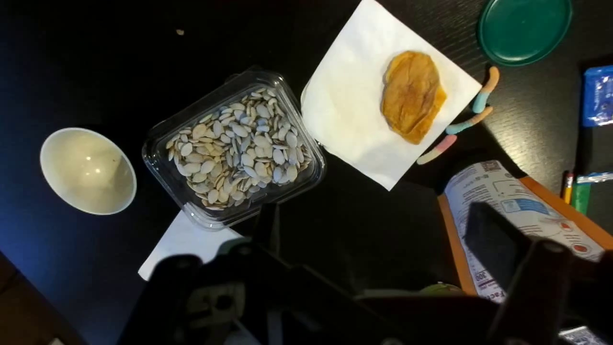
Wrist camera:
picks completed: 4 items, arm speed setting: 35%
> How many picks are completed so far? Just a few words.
4 items
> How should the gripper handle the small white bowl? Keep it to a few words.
Grip the rim gently, keep level
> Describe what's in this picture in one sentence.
A wrist camera looks down at a dark table with a clear plastic container of seeds, a small white bowl, a flat orange piece of food on a white napkin, some gummy worms, a green round object and a printed package.
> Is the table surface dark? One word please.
Yes
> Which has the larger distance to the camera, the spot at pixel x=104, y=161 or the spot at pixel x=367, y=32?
The spot at pixel x=104, y=161
